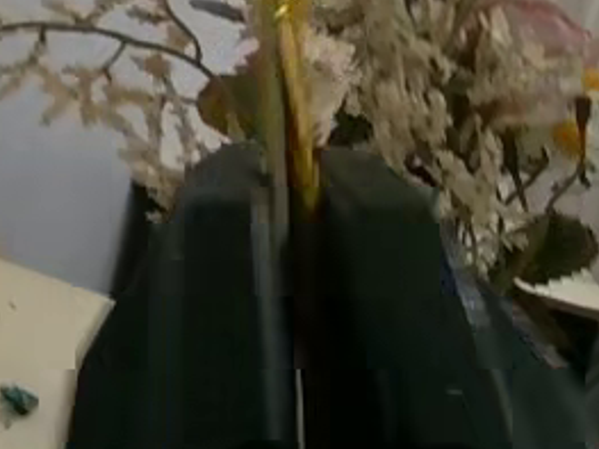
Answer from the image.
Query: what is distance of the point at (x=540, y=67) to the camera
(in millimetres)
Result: about 172 millimetres
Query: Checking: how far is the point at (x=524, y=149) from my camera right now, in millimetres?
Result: about 182 millimetres
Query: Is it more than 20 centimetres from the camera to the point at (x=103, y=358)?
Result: no
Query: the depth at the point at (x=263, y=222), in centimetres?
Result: about 7.4 centimetres
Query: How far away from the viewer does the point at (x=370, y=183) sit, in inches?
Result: about 3.2 inches
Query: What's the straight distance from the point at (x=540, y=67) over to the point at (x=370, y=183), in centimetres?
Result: about 10.1 centimetres
